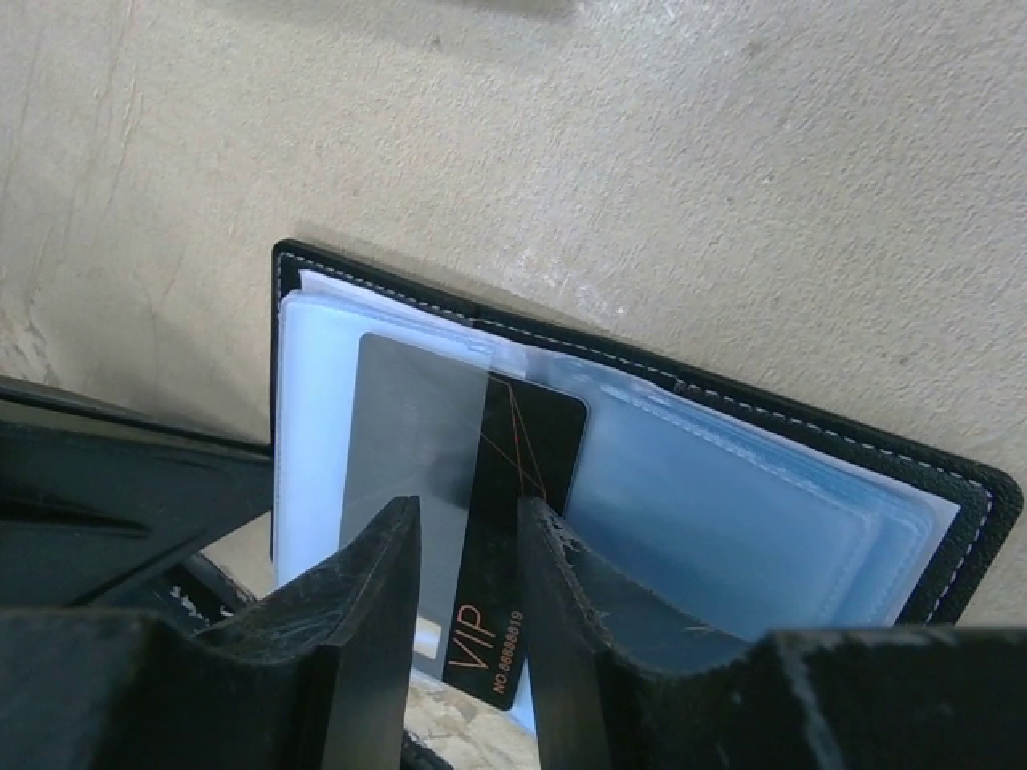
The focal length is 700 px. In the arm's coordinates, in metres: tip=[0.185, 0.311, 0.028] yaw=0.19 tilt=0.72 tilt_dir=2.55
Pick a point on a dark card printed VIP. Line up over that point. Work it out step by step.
Dark card printed VIP: at (535, 433)
Where the gripper would land: (495, 495)
Gap right in the image ~ 0.009 m
Gap up in the image ~ 0.017 m
Image right, in the arm's axes = (cos(yaw), sin(yaw)) = (cos(0.19), sin(0.19)) = (0.982, 0.189)
Image up, in the arm's axes = (-sin(yaw), cos(yaw)) = (-0.189, 0.982)
Move = gap right * image right + gap up * image up = 0.009 * (0.982, 0.189) + 0.017 * (-0.189, 0.982) = (0.006, 0.018) m
Target = tip + move = (0.185, 0.311) + (0.006, 0.018) = (0.191, 0.329) m
Length of the move = sqrt(0.006**2 + 0.018**2) = 0.019 m
Lined up to begin with (within 0.02 m)? 0.019 < 0.02, so yes
